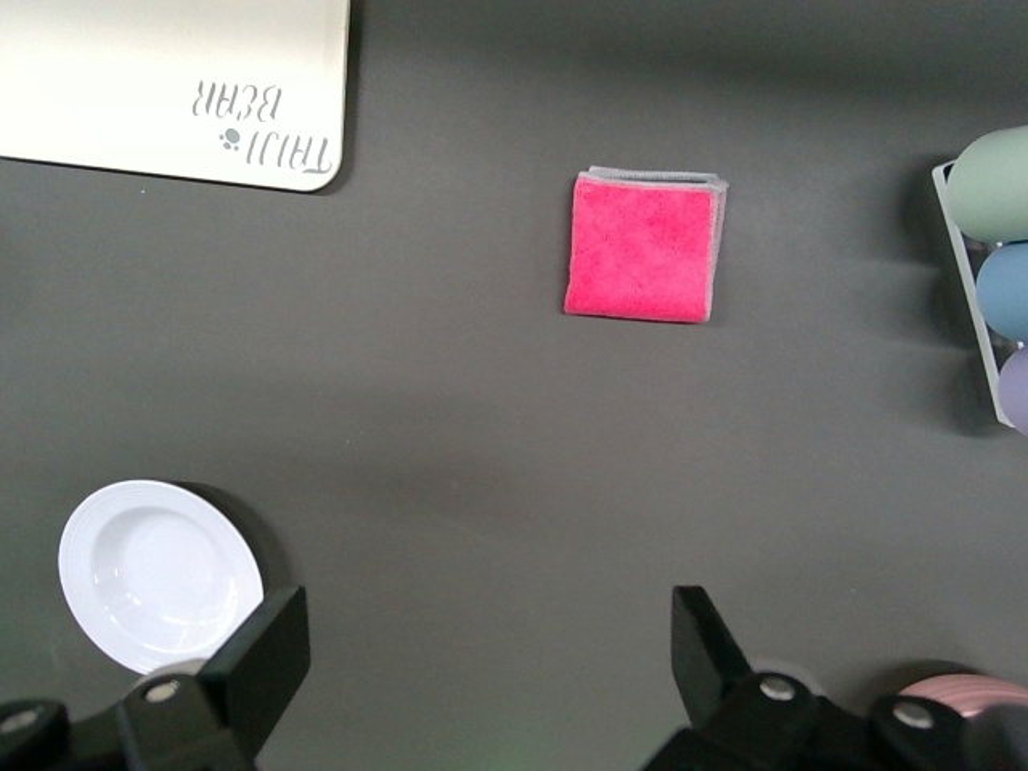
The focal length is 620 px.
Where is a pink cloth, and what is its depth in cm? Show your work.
Pixel: (644, 225)
Opposite edges: (639, 319), (652, 172)
Apparent size = sqrt((652 - 639)**2 + (319 - 172)**2) = 148 px
Physical size ~ 12.1 cm
Distance from the camera = focal length * physical size / apparent size = 620 * 12.1 / 148 = 50.7 cm
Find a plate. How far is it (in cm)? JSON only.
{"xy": [158, 571], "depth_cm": 65.1}
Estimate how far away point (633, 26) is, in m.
0.494
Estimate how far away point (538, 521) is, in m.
0.593
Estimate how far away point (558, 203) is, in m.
0.530
